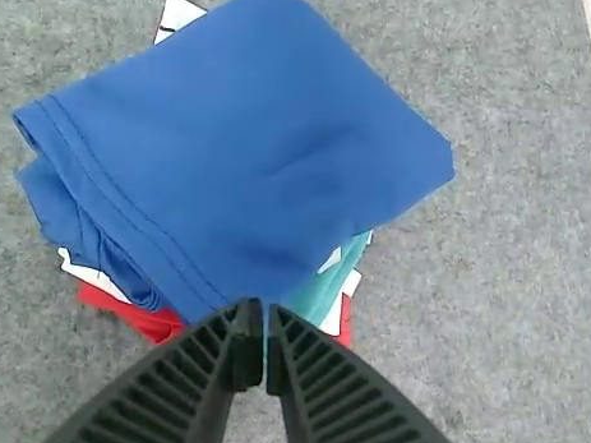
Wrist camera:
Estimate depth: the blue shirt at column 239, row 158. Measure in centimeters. Around 26.9 centimeters
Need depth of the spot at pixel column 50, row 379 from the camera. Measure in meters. Around 0.295 meters
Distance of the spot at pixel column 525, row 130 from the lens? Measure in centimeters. Around 42.8 centimeters
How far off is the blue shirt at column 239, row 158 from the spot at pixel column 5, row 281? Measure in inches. Around 5.4 inches
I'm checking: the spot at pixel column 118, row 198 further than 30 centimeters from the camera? No
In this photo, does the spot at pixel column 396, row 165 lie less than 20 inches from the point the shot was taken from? Yes
